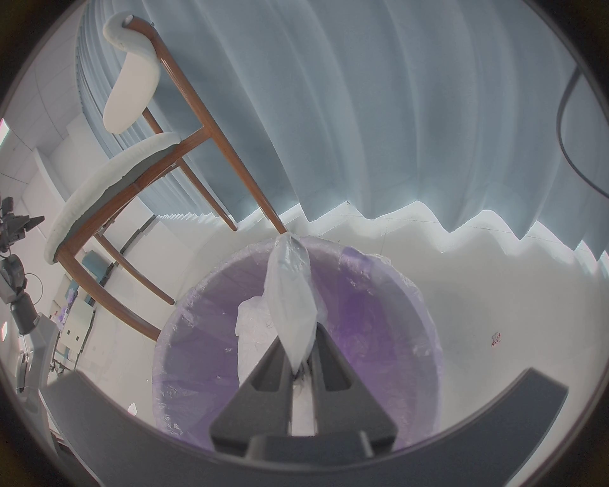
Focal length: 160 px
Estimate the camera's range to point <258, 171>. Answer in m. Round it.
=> 0.49m
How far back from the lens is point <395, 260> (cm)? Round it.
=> 36cm
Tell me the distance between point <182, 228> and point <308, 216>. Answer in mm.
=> 1134mm
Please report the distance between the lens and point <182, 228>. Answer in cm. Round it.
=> 110cm
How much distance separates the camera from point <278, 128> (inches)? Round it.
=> 14in
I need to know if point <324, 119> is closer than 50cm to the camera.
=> Yes
